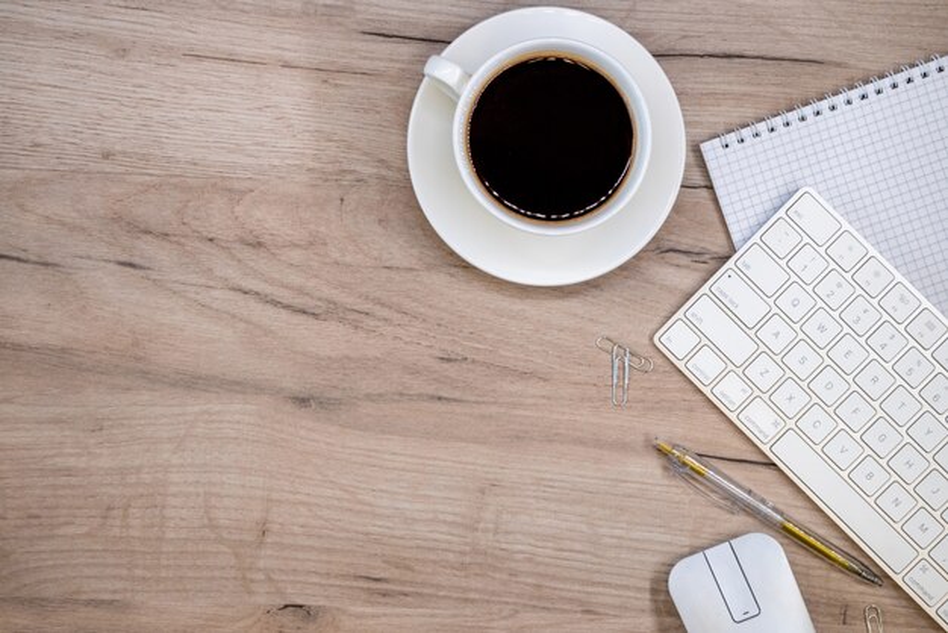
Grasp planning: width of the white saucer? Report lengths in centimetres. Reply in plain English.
13.9 centimeters
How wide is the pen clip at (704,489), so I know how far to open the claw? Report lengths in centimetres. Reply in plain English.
0.5 centimeters
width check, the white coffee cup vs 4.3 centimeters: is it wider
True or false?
true
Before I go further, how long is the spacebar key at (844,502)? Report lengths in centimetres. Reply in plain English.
Roughly 9.1 centimeters at its longest.
